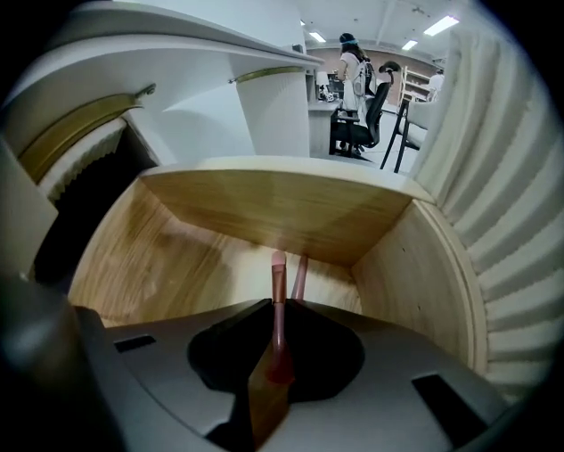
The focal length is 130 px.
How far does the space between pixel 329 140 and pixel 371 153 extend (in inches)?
35.79

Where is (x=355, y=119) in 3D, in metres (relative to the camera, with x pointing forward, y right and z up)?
(0.968, 0.660, 0.974)

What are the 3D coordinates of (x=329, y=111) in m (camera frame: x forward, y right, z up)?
(0.958, 0.412, 1.000)

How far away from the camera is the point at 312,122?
1096mm

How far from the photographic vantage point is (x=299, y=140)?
555 millimetres

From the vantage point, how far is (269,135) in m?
0.51

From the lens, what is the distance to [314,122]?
3.571 ft

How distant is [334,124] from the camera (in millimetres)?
1132

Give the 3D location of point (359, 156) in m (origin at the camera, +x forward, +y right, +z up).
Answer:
(1.454, 0.957, 0.867)

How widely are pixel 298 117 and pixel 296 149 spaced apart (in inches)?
5.55

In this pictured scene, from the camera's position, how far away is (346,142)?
1.25 meters

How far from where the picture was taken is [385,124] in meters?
2.13

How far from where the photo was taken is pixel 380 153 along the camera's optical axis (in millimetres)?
1583

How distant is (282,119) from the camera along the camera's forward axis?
45.3 centimetres

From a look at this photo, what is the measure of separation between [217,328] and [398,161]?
3.375 feet

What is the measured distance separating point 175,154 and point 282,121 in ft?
1.59
